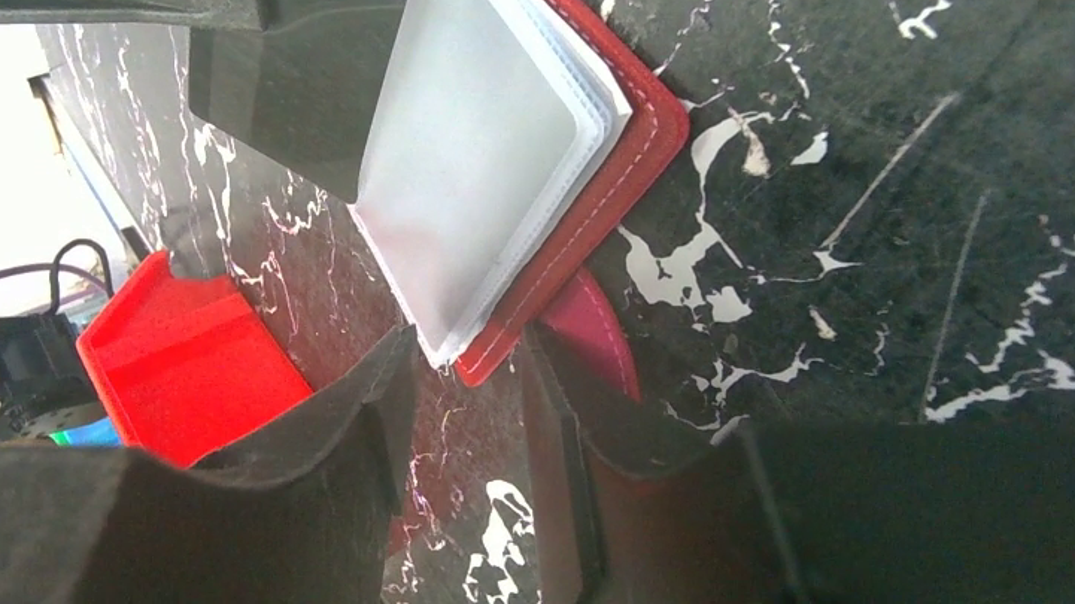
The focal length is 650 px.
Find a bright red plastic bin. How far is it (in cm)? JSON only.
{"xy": [197, 379], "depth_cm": 29.2}
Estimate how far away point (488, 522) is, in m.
0.211
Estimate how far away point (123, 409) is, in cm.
27.3
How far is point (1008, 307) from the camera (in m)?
0.077
